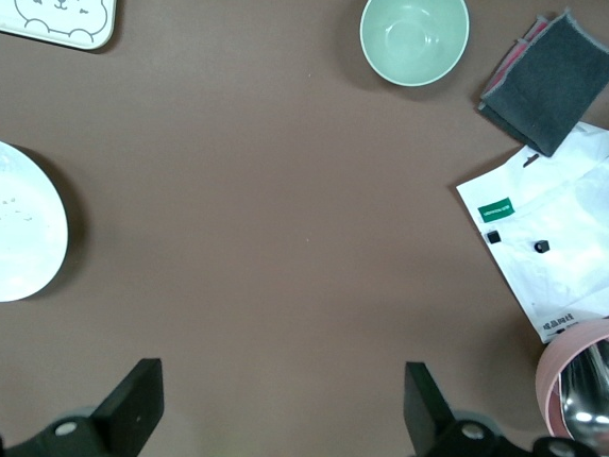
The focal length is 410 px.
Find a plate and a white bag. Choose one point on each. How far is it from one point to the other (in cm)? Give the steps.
Plate: pixel (19, 225), depth ≈ 56.3 cm
White bag: pixel (581, 199), depth ≈ 53.8 cm
Offset across the image ≈ 76.1 cm
Depth offset = 56.3 − 53.8 = 2.5 cm
Distance = √(offset across the image² + depth offset²) = √(76.1² + 2.5²) = 76.1 cm
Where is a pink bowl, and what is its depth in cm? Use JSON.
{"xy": [581, 336], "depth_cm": 51.4}
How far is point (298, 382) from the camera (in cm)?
61.0
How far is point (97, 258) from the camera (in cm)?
57.9
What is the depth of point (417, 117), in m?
0.526
